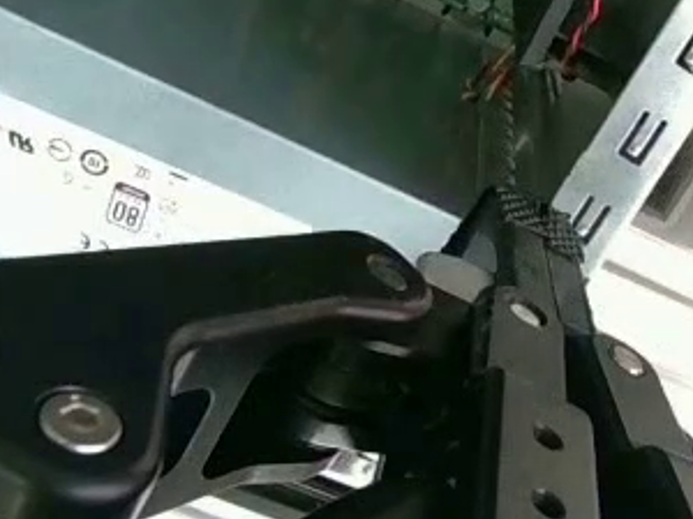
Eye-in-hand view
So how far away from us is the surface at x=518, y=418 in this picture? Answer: 9.2 cm.
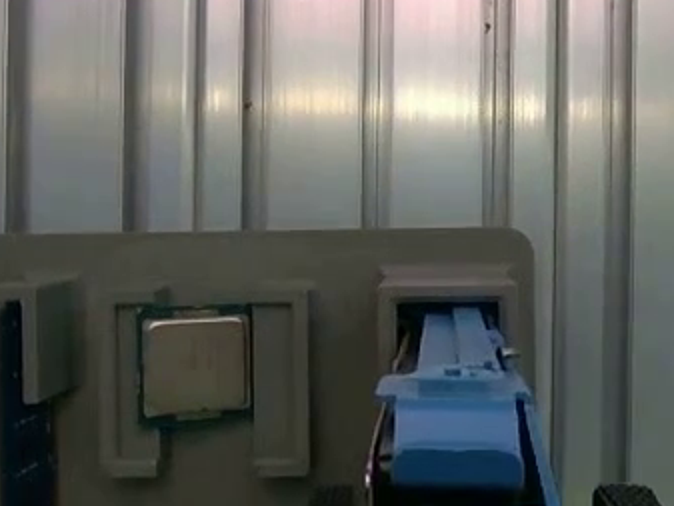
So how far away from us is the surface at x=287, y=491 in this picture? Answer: 26.2 cm.
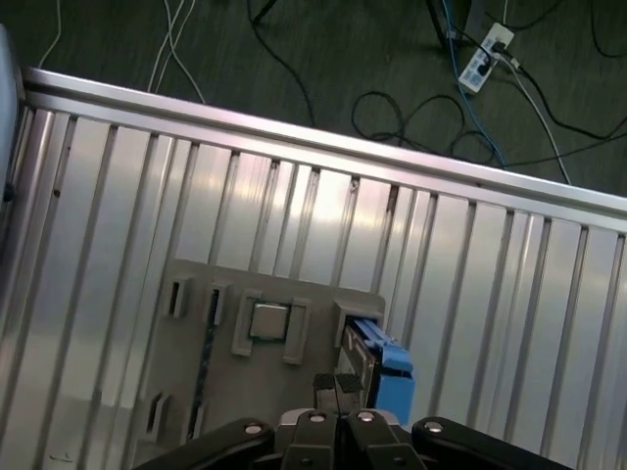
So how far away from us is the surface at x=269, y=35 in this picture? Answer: 122.4 cm.
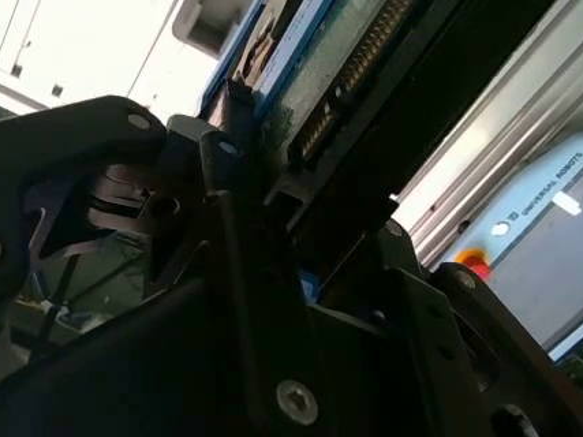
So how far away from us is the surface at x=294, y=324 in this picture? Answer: 7.8 cm.
